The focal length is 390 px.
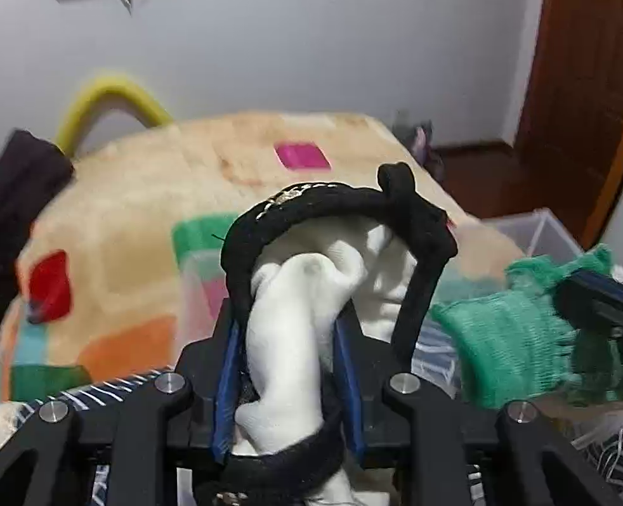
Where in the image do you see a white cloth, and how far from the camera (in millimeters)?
[288, 347], 100 millimeters

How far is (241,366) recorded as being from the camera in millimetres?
106

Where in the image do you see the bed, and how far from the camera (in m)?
[175,208], 0.488 m

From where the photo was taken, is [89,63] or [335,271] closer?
[335,271]

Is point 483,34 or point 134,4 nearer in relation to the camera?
point 134,4

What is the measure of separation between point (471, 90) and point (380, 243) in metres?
2.100

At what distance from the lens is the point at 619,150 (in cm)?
95.4

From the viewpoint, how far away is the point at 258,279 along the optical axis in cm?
11.2

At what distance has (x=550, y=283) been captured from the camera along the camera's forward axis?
15.4 cm

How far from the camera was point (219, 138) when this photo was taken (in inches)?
27.50

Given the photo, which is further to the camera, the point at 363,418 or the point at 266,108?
the point at 266,108

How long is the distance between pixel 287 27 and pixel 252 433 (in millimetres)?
1493

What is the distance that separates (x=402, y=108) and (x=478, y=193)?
560 millimetres

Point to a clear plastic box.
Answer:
[535, 227]

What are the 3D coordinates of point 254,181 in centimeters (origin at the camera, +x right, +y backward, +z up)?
(-9.1, -60.5, 11.3)

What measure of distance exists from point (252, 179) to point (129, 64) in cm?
93.0

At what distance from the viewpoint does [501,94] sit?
194.7cm

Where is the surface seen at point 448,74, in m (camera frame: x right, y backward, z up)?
(0.701, -1.719, 0.872)

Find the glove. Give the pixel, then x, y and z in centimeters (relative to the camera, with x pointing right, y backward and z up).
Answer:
(505, 347), at (7.9, -14.3, -4.0)

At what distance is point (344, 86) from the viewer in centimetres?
155.1

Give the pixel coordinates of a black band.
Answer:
(340, 208)

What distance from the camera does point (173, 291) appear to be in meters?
0.438
